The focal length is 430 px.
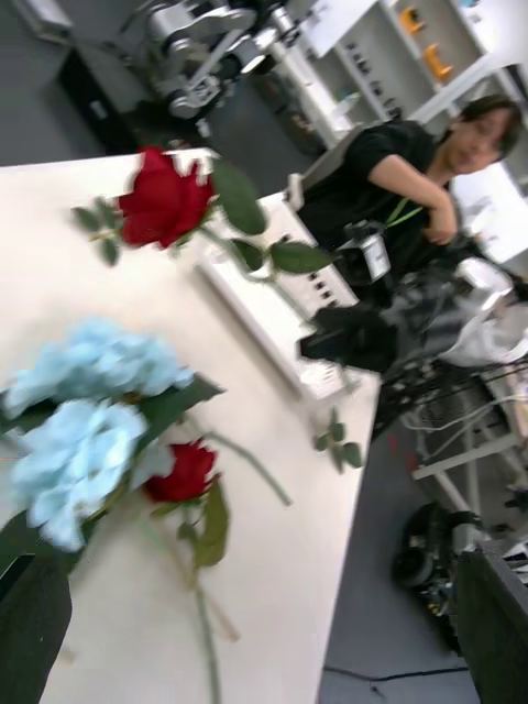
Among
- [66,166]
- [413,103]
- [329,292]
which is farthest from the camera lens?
[413,103]

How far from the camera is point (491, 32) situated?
13.301 ft

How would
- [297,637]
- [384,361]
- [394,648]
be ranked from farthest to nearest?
[394,648]
[297,637]
[384,361]

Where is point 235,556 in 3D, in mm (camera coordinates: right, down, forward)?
(-31, 244, 514)

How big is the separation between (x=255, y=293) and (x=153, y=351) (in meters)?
0.441

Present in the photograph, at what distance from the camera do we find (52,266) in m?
0.517

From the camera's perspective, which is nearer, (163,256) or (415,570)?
(163,256)

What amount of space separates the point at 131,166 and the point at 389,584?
213.4cm

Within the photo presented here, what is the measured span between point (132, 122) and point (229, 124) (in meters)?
1.653

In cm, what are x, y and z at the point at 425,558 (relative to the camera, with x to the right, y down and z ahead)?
(79.2, 100.0, 207.4)

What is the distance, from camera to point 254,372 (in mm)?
728

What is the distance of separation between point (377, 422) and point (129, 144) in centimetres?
169.5

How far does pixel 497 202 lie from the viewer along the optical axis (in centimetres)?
266.7

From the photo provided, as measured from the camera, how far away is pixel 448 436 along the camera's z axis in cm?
334.9

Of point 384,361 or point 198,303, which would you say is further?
point 198,303

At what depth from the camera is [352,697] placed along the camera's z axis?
156.8 centimetres

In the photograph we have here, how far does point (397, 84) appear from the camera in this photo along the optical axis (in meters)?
4.398

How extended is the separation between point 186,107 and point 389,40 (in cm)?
325.0

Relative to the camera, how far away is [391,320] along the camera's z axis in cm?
45.9

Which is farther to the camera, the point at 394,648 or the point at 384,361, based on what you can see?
the point at 394,648

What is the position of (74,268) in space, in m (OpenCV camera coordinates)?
(-0.236, -0.105, 0.542)

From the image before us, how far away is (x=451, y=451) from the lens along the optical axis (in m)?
3.205

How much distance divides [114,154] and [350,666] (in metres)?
2.401
